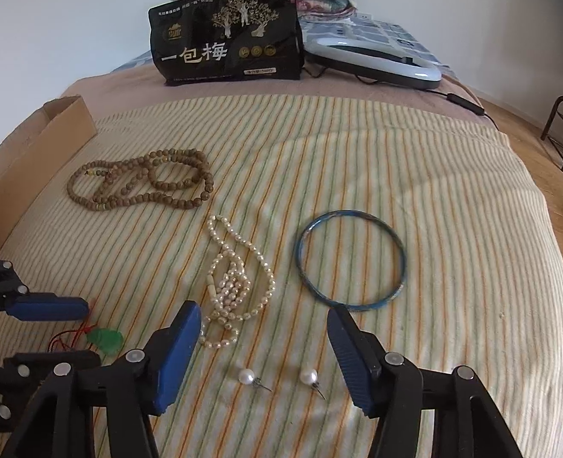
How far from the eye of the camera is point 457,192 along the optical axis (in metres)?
0.187

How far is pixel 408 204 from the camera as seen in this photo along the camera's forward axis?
0.588 ft

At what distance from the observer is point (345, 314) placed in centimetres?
10.2

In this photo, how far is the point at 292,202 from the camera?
0.600ft

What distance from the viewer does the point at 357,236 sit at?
0.542 ft

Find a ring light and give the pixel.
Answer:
(373, 55)

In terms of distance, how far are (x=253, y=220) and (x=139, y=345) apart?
10.8 cm

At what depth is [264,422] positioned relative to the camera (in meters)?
0.102

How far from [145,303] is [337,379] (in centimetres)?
12.0

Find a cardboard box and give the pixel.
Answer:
(20, 171)

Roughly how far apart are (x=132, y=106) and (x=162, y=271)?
31.9 centimetres

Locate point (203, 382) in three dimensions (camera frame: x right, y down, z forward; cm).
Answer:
(-3.9, 7.9, 11.5)

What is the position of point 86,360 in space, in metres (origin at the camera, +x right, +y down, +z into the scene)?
(-0.102, 0.070, 0.097)

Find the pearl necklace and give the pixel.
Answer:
(233, 281)

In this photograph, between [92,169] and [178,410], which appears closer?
[178,410]

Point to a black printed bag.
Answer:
(225,32)

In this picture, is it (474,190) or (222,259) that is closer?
(222,259)

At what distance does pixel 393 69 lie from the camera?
0.300m

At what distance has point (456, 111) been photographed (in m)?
0.288

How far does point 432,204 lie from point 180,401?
215mm

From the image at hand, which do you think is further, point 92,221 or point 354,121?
point 354,121
